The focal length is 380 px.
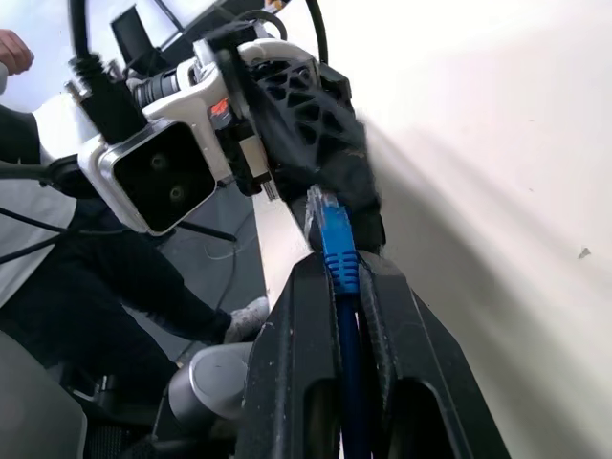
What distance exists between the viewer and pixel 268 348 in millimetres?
64

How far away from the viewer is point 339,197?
0.106 meters

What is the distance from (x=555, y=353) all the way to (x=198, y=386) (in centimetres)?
29.2

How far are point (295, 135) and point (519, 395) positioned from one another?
130mm

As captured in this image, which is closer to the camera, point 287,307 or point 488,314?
point 287,307

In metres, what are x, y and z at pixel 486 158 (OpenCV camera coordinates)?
(0.108, -0.042, 0.219)

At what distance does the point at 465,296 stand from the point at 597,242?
5.8 centimetres

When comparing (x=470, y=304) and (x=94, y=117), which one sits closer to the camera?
(x=94, y=117)

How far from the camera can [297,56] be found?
168 mm

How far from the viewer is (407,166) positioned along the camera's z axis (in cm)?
25.3

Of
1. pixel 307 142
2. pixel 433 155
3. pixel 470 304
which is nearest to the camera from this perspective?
pixel 307 142

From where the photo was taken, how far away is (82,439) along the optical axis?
1.038 feet

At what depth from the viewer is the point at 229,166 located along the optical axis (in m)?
0.174

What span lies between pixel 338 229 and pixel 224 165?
99mm

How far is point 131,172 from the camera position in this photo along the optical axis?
0.486 feet

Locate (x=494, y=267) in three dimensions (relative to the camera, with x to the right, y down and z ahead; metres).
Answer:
(0.092, 0.018, 0.179)

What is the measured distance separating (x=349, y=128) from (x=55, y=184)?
15.9 cm

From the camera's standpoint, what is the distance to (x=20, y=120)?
216mm

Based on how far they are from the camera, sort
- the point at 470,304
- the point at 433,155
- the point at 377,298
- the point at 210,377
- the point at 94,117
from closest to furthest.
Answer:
the point at 377,298 → the point at 94,117 → the point at 470,304 → the point at 433,155 → the point at 210,377

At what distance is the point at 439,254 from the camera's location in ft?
0.658

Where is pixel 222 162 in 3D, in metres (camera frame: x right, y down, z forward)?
(-0.037, -0.031, 0.175)

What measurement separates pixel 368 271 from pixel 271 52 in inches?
4.88

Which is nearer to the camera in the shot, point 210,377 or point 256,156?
point 256,156
